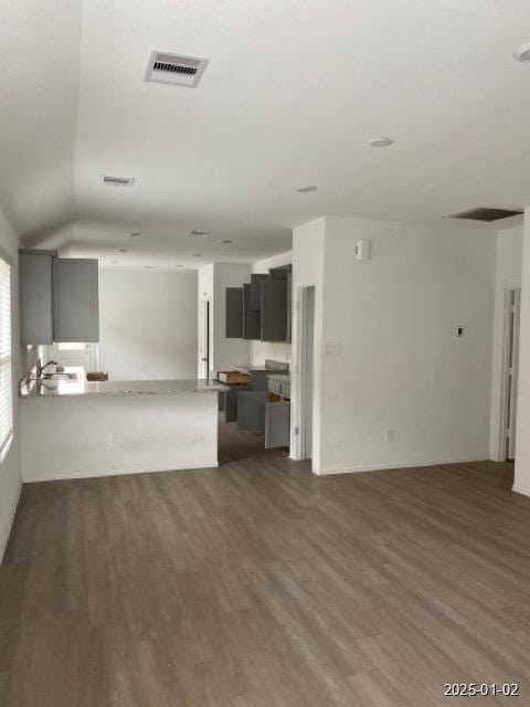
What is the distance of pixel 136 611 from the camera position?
3.06m

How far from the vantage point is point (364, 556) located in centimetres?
382

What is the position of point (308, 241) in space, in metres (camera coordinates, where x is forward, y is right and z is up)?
(5.98, 0.46, 1.18)

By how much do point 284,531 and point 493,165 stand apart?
295 cm

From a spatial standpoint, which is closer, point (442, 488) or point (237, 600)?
point (237, 600)

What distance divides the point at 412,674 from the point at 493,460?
178 inches

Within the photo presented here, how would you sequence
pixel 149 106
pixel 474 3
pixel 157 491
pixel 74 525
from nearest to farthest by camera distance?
pixel 474 3 → pixel 149 106 → pixel 74 525 → pixel 157 491

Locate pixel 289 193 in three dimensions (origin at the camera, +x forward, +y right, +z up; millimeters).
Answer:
(4621, 201, 1293)

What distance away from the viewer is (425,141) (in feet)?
10.7

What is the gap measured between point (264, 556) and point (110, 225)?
407 centimetres

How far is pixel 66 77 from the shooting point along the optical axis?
2.32 m

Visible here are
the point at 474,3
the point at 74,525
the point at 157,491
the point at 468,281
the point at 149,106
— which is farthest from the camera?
the point at 468,281

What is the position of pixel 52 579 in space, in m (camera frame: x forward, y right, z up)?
(3.43, -1.28, -1.36)

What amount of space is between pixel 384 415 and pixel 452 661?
3.49 meters

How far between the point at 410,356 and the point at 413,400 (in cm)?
48

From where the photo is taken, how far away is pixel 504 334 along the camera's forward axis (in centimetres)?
642

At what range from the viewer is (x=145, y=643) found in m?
2.75

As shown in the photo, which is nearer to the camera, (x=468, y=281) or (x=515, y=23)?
(x=515, y=23)

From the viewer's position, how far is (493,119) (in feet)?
9.59

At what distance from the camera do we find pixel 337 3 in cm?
187

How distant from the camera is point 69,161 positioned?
3607 millimetres

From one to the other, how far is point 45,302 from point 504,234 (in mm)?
4928

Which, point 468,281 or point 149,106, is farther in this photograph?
point 468,281
